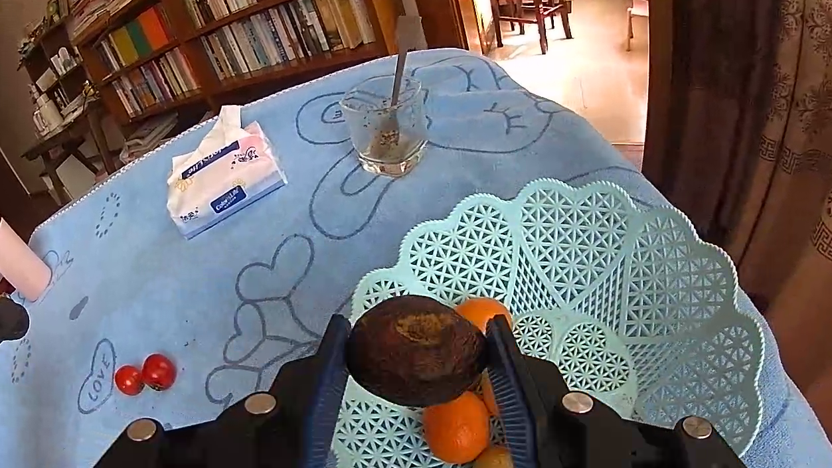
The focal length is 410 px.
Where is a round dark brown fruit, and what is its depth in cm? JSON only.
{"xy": [414, 351], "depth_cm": 10.4}
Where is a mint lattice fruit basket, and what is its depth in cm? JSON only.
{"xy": [613, 291], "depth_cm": 21.7}
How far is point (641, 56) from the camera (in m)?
2.11
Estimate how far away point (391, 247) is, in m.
0.31
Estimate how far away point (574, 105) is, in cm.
184.5
